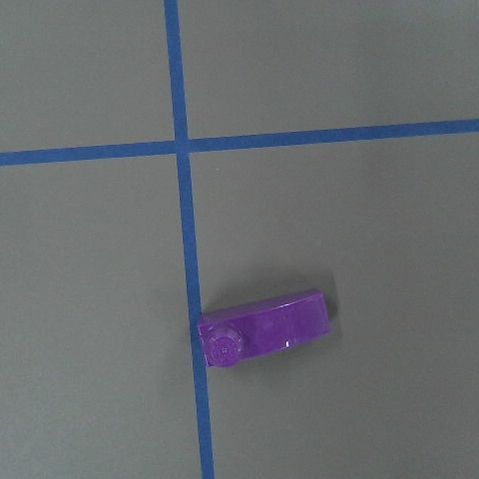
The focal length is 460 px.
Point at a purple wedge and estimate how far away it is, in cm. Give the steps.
Location: (264, 330)
Edge pixels: (202, 343), (328, 314)
Apparent size = √((328 - 202)² + (343 - 314)²) = 129 px
Actual size ≈ 9.4 cm
Distance from the camera = focal length · actual size / apparent size = 460 · 9.4 / 129 = 33.5 cm
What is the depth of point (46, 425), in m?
0.35
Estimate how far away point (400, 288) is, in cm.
35.7
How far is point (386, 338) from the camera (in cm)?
35.9
